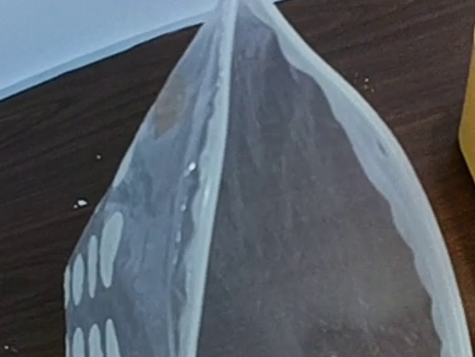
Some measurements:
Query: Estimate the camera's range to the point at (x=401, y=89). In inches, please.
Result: 15.7 in, roughly.
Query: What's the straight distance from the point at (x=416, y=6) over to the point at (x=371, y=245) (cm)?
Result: ~35.4 cm
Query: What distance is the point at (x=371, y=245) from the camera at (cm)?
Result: The camera is 19.7 cm from the point at (x=371, y=245).
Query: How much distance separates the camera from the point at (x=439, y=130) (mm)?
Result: Roughly 371 mm.
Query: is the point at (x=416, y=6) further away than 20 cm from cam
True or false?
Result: True.
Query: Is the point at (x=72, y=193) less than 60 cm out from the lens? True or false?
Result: True.
